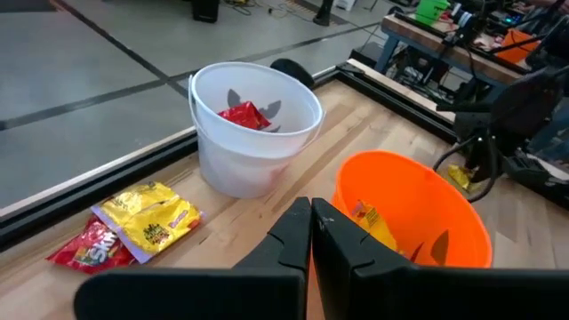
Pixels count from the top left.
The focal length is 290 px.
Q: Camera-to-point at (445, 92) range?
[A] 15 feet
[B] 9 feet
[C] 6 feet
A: B
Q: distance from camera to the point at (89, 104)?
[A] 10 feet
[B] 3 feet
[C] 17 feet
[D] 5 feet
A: D
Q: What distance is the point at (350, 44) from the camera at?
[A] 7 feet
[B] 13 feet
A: B
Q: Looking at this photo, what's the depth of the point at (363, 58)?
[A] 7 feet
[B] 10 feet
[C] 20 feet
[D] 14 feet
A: A
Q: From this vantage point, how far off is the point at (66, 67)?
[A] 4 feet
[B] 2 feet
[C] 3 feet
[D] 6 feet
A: D
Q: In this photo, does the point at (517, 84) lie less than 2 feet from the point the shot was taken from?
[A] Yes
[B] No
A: A
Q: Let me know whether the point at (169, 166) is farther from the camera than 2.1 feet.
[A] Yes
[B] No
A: B
